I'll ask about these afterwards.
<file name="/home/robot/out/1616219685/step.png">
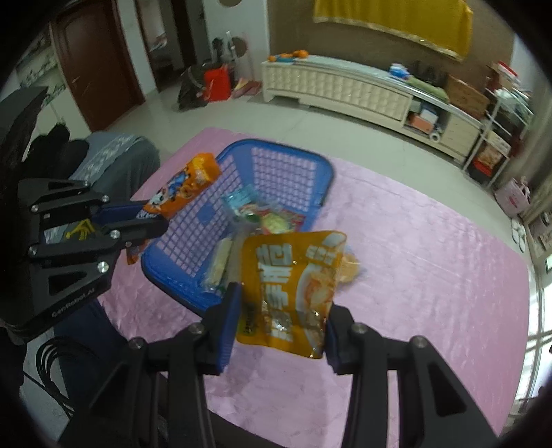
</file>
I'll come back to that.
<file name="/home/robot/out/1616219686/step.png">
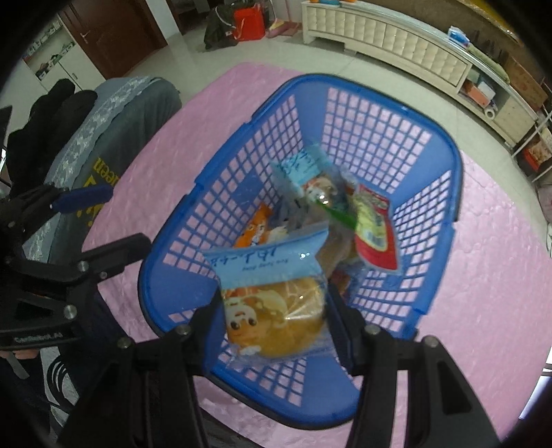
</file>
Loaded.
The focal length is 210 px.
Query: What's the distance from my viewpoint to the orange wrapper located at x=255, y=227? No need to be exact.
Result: Roughly 207 millimeters.
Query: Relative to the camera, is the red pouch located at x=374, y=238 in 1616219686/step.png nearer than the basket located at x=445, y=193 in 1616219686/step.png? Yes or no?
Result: No.
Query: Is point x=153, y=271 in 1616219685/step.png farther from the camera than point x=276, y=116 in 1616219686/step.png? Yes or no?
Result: Yes.
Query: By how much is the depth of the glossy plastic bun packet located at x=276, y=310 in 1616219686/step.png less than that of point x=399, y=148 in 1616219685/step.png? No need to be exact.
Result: 1061 millimeters.
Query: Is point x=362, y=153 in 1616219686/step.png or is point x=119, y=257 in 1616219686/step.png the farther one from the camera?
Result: Point x=362, y=153 in 1616219686/step.png.
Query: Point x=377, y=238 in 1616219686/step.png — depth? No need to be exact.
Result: Roughly 179 millimeters.
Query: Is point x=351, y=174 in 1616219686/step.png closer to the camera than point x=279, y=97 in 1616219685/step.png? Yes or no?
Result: Yes.
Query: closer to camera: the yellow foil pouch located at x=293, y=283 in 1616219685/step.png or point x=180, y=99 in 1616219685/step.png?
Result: The yellow foil pouch located at x=293, y=283 in 1616219685/step.png.
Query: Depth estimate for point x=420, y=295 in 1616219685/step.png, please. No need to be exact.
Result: Roughly 294 millimeters.
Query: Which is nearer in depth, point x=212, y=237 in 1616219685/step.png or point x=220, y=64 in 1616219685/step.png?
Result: Point x=212, y=237 in 1616219685/step.png.
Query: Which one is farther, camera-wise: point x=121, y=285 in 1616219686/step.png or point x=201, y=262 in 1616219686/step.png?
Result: Point x=121, y=285 in 1616219686/step.png.
